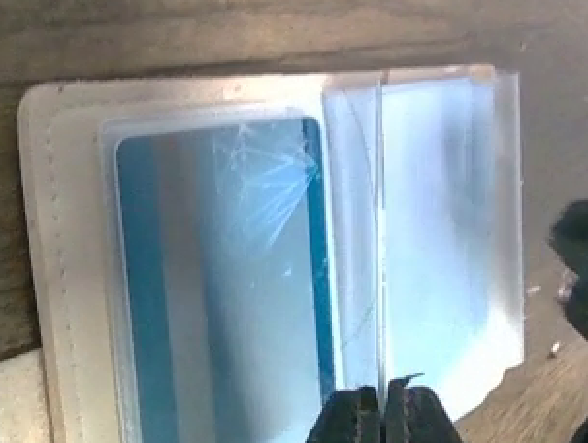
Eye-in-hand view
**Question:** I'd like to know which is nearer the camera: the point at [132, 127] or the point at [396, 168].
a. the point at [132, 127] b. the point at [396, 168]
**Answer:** a. the point at [132, 127]

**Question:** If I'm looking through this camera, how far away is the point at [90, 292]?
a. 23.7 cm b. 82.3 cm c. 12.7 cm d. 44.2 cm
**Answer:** c. 12.7 cm

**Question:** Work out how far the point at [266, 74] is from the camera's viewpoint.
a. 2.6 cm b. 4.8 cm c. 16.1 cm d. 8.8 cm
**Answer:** c. 16.1 cm

